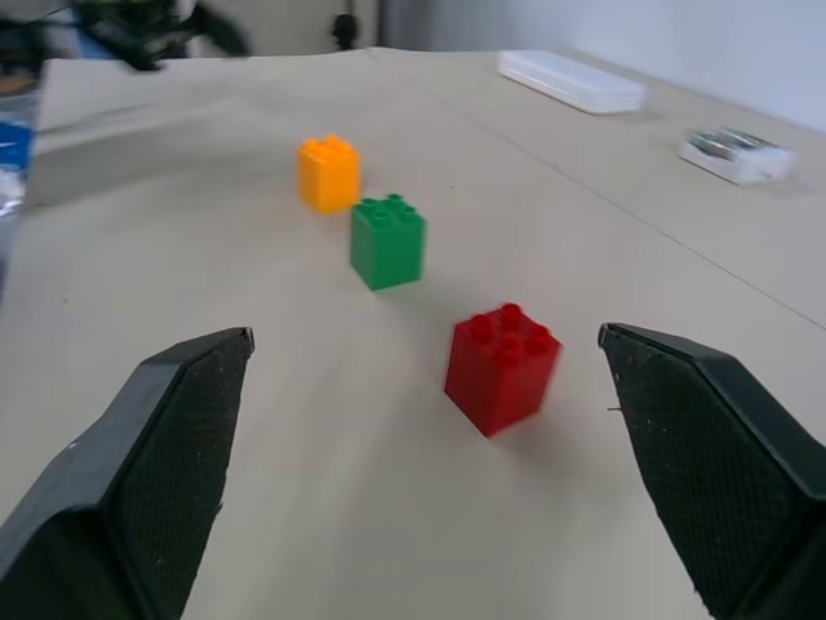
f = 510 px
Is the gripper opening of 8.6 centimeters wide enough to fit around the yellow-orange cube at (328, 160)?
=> yes
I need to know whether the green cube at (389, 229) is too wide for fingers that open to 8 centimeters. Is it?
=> no
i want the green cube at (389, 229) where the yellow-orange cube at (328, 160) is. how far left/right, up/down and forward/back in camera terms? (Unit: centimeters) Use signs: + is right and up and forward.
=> (-4.0, 5.2, 6.3)
